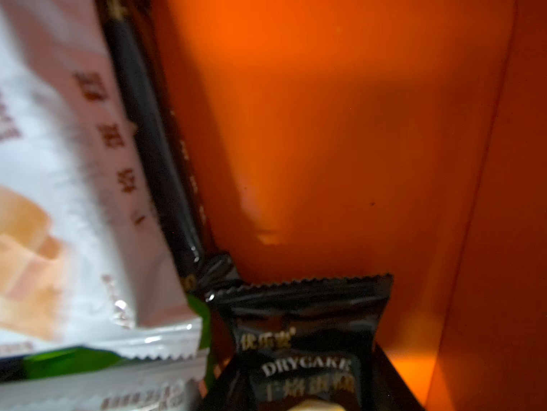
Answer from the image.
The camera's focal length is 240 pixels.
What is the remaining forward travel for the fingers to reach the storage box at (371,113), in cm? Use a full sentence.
Looking down the gripper's axis, the fingertips are behind the storage box at (371,113) by 0.6 cm.

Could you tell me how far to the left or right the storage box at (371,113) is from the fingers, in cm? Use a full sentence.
To be in line with the storage box at (371,113), the fingertips should slide 1.7 cm to the right.

